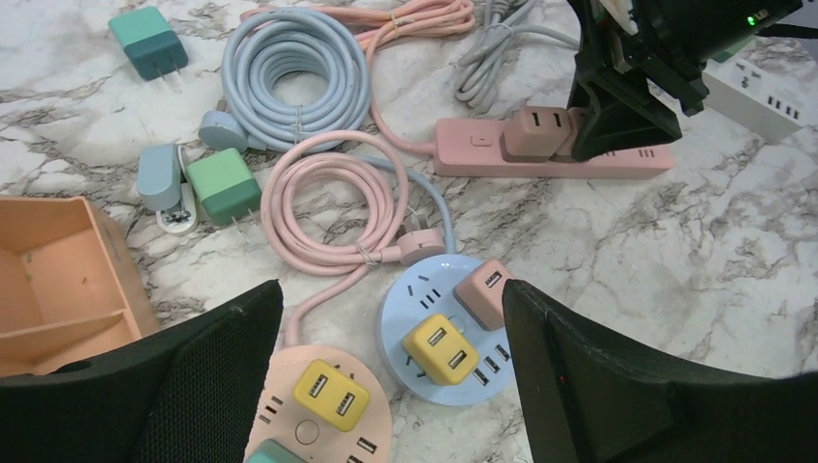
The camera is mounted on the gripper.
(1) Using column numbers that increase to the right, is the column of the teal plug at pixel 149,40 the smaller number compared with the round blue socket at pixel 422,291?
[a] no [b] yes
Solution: [b] yes
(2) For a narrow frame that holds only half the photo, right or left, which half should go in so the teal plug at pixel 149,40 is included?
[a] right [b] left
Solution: [b] left
